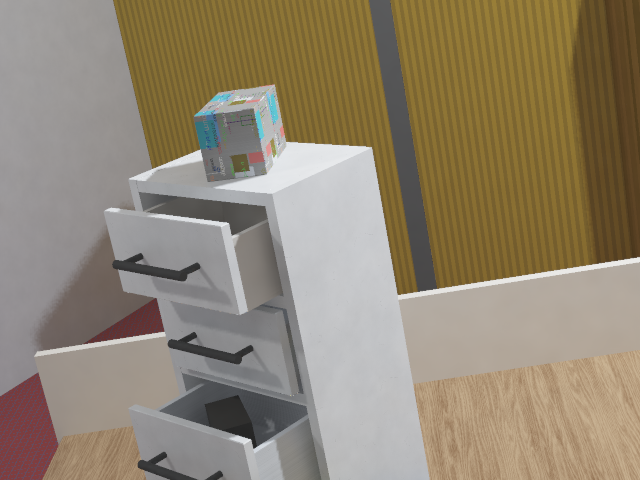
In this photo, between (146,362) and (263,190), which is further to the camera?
(146,362)

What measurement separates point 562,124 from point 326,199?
277.6 centimetres

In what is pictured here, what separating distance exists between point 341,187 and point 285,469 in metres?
0.33

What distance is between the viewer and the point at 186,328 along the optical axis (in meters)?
1.53

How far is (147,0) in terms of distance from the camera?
478.0 cm

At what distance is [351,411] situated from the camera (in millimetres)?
1469

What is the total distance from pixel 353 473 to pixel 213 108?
463 mm

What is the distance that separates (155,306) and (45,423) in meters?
0.98

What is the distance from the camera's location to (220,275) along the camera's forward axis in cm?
135.6

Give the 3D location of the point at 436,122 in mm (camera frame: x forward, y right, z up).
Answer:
(4295, 403, 406)

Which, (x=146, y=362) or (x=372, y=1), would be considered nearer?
(x=146, y=362)

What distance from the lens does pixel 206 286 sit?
4.531ft

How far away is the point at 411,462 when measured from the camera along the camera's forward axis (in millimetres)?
1559

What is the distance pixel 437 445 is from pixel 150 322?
3.18 m

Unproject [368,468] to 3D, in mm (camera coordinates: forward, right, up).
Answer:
(1501, 59, -276)

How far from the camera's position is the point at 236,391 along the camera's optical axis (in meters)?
1.64

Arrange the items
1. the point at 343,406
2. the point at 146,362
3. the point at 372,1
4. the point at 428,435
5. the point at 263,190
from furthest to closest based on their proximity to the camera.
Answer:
the point at 372,1 → the point at 146,362 → the point at 428,435 → the point at 343,406 → the point at 263,190

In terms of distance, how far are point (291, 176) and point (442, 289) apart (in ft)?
2.07

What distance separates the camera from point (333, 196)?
4.631 feet

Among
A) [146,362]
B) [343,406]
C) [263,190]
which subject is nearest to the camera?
[263,190]

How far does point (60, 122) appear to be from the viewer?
15.269 ft

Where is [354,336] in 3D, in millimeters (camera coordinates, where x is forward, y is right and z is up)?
(1460, 41, -113)
